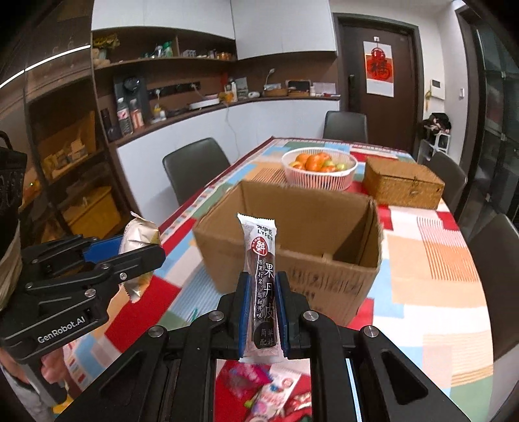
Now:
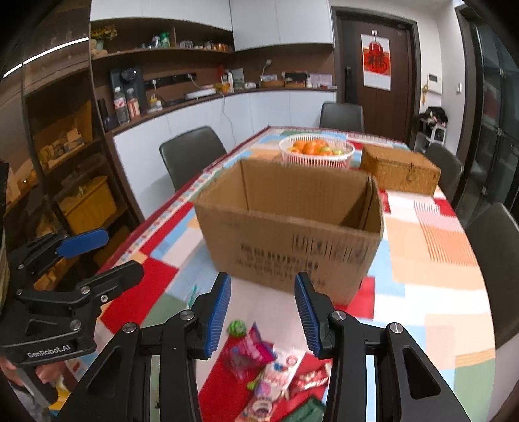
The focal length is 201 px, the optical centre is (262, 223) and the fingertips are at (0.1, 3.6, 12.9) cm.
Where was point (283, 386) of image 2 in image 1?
[279, 406]
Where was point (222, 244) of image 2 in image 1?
[222, 272]
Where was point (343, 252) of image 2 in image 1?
[339, 284]
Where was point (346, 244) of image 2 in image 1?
[342, 278]
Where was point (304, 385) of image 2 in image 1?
[298, 405]
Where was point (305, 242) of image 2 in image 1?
[302, 275]
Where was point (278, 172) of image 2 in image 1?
[278, 194]
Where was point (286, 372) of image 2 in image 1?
[282, 393]
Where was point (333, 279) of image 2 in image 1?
[330, 307]
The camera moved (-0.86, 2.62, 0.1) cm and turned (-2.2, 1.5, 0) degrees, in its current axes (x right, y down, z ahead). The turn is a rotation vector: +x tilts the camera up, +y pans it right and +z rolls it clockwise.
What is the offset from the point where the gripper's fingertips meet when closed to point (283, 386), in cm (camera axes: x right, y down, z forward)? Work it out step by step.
In image 1: (279, 406)
Lens distortion: significant, but it mostly cancels in the depth
Corrected for the turn = (279, 406) rotated by (2.2, -1.5, 0) degrees = (273, 392)
Parallax in x = 273 − 283 = -10 px
Pixels from centre = 273 − 262 = 11 px
Depth = (focal length × move right − pixels from centre × move ahead) ÷ parallax = (201 × (-0.86) − 11 × 0.1) ÷ (-10) = (-172.86 − 1.1) ÷ (-10) = -173.96 ÷ (-10) = 17.4 cm
Right of the camera ≈ 2.4 cm
Down from the camera ≈ 18.9 cm
Offset = (right, down, depth) − fingertips = (2.4, 18.9, 17.4) − (0.1, 3.6, 12.9) = (2.3, 15.3, 4.5) cm
Between the fingers? no
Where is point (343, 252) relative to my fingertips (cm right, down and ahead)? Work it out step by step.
In image 1: (339, 284)
Lens distortion: too large to triangulate
Estimated depth ≈ 19.6 cm
Right of the camera ≈ 8.5 cm
Down from the camera ≈ 3.0 cm
Offset = (right, down, depth) − fingertips = (8.5, 3.0, 19.6) − (0.1, 3.6, 12.9) = (8.4, -0.6, 6.7) cm
Between the fingers? no
